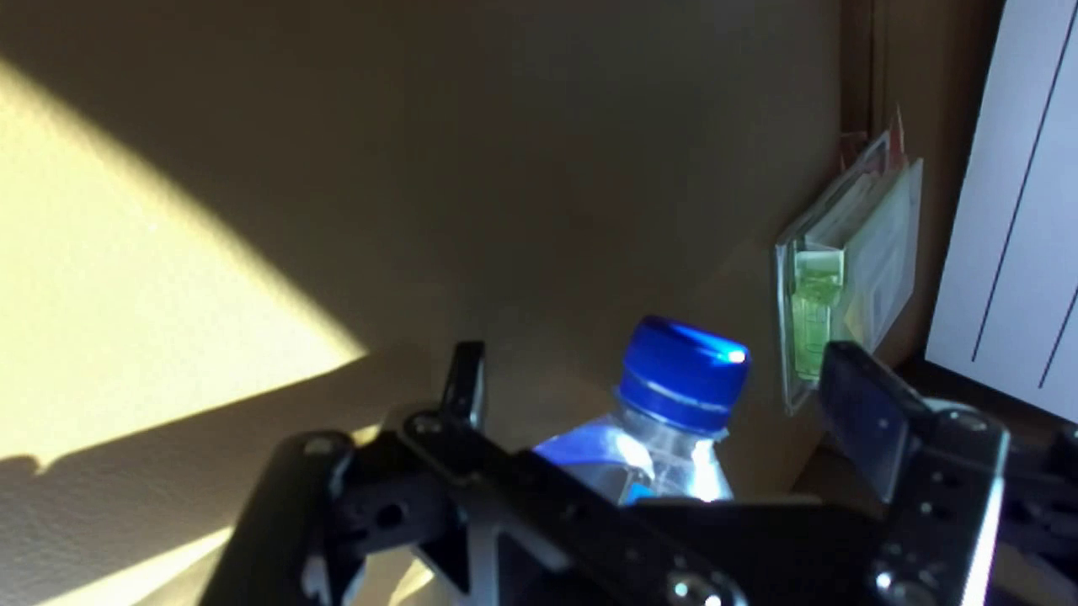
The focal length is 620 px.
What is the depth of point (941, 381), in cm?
45.8
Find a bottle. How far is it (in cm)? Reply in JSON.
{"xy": [637, 453], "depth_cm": 15.9}
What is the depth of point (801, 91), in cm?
26.3
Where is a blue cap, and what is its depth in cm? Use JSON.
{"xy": [686, 367], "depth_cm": 15.1}
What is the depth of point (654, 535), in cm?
7.8
